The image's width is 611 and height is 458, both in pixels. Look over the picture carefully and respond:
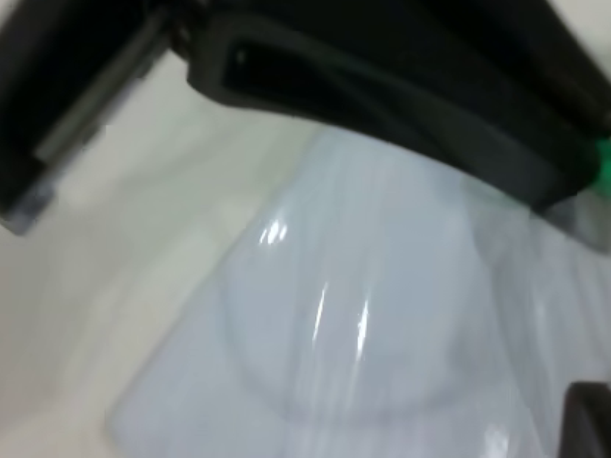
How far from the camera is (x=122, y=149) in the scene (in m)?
0.466

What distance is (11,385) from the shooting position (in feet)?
1.492

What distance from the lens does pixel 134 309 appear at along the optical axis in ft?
1.379

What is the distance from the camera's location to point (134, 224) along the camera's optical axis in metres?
0.441

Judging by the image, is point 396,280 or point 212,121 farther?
point 212,121

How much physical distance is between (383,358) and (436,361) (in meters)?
0.022

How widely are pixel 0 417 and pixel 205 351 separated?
142mm

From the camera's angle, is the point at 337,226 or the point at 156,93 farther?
the point at 156,93

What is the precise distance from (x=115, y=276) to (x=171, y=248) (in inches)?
1.46

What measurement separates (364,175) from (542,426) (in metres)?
0.121

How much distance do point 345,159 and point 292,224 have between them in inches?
1.35

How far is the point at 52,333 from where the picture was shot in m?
0.450

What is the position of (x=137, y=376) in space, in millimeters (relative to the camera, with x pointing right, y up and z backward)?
(-75, -66, -401)

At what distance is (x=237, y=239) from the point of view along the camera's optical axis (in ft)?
1.281

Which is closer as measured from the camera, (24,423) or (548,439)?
(548,439)

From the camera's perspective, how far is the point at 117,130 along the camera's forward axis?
47.4cm

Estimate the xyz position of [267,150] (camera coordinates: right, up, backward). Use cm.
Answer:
(-1.7, 3.5, -40.4)

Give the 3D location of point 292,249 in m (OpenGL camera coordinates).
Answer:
(-0.005, -0.008, -0.362)

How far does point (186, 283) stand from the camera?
40.6 centimetres

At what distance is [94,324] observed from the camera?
43.4 centimetres

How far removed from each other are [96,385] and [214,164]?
11.7 cm
